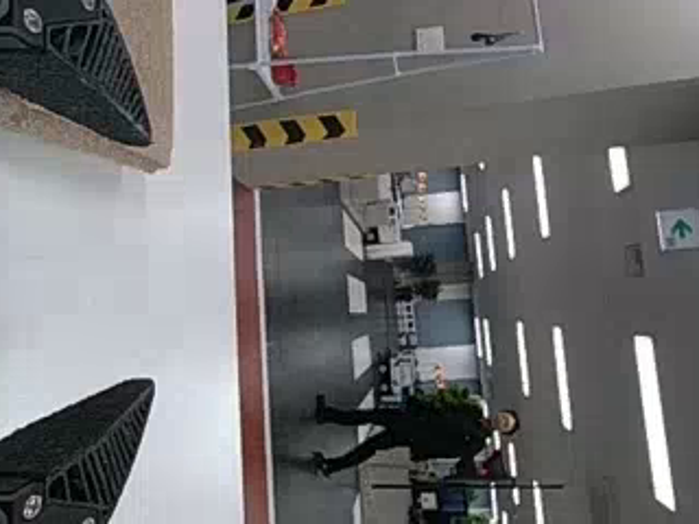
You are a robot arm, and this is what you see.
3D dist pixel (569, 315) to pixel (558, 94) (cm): 417.4
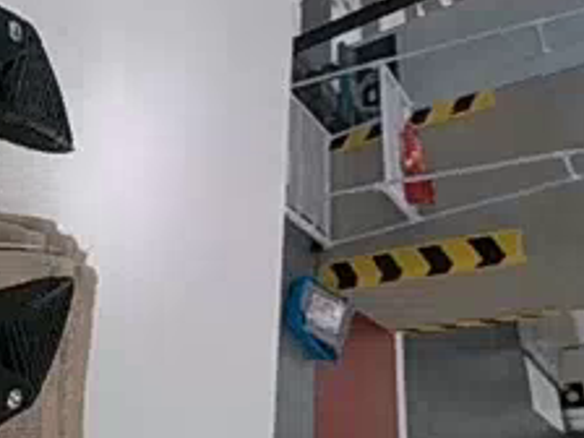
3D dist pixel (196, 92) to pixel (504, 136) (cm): 189.8
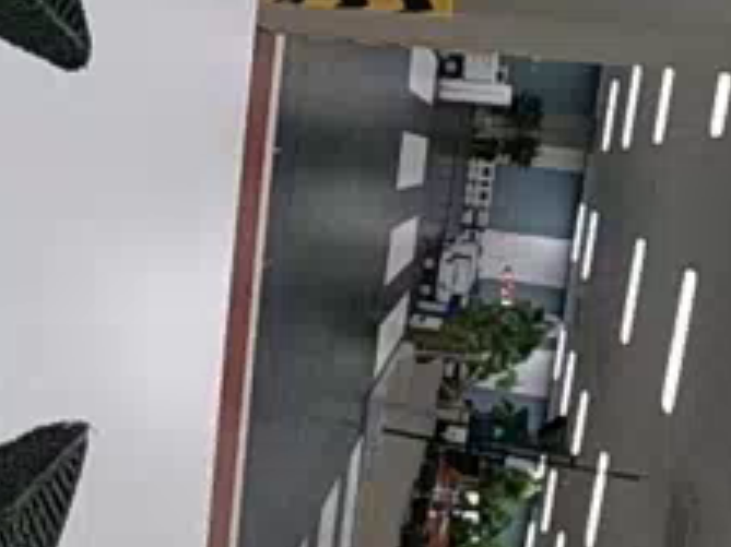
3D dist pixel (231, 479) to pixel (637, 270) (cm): 610.0
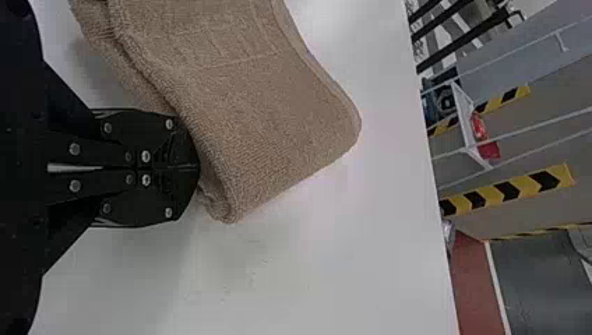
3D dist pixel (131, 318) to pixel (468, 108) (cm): 220.6
